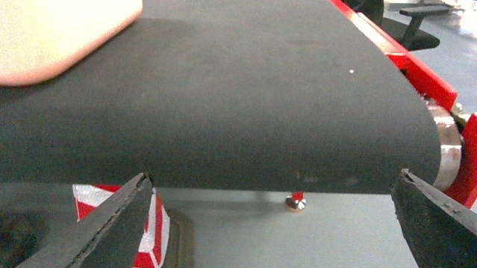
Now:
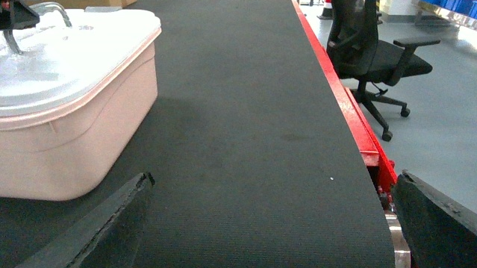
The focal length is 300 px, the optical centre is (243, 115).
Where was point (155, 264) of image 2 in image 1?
[125, 154]
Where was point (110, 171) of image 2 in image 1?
[77, 65]
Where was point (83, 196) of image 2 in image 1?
[38, 84]
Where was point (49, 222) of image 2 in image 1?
out of view
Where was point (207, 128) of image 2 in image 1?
[199, 37]
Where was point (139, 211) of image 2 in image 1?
on the gripper
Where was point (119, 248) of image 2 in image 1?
on the gripper
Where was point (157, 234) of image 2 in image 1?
[128, 119]
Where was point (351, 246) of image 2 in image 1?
[385, 130]
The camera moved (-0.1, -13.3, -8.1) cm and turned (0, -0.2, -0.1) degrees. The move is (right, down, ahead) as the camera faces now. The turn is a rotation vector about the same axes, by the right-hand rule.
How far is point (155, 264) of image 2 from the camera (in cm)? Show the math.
In image 1: (125, 154)
Lens distortion: small
Without the rotation = (125, 154) rotated by (0, 0.2, 0.1) degrees = (126, 154)
Shift in y = 154 - 264 = -110 px
Pixels from centre = 154 - 115 = 39 px
Depth = (focal length * move down - pixels from centre * move ahead) / shift = (300 * (-13.3) - 39 * (-8.1)) / (-110) = (-3990 - (-315.9)) / (-110) = -3674.1 / (-110) = 33.4 cm
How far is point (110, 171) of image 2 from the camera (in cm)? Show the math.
In image 1: (77, 65)
Lens distortion: small
Without the rotation = (77, 65) rotated by (0, 0.2, 0.1) degrees = (78, 65)
Shift in y = 65 - 171 = -106 px
Pixels from centre = 65 - 115 = -50 px
Depth = (focal length * move down - pixels from centre * move ahead) / shift = (300 * (-13.3) - (-50) * (-8.1)) / (-106) = (-3990 - 405) / (-106) = -4395 / (-106) = 41.5 cm
